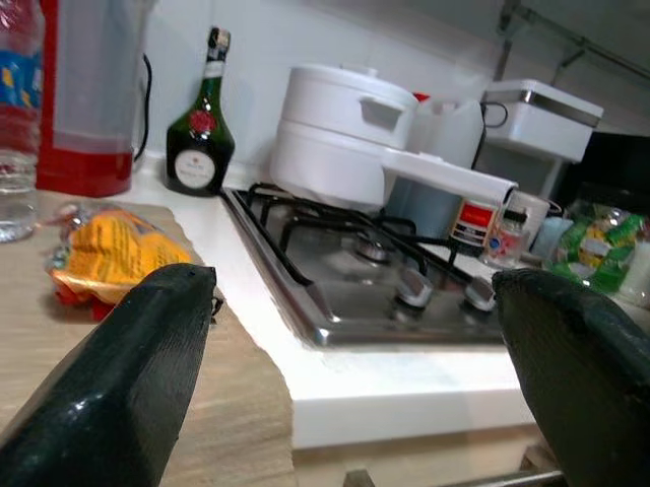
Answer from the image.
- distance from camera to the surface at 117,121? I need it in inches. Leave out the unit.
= 19.1
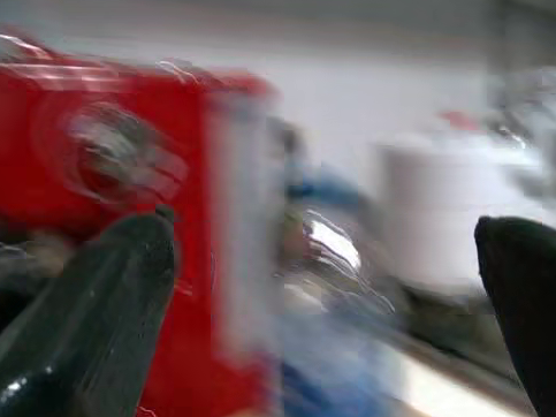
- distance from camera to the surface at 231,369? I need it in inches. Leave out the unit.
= 15.4
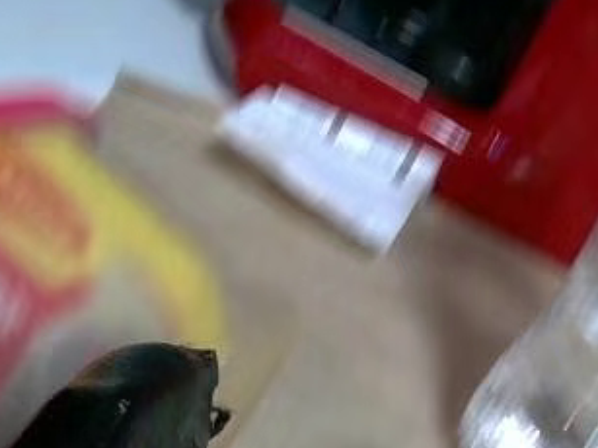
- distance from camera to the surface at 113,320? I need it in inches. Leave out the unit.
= 5.7
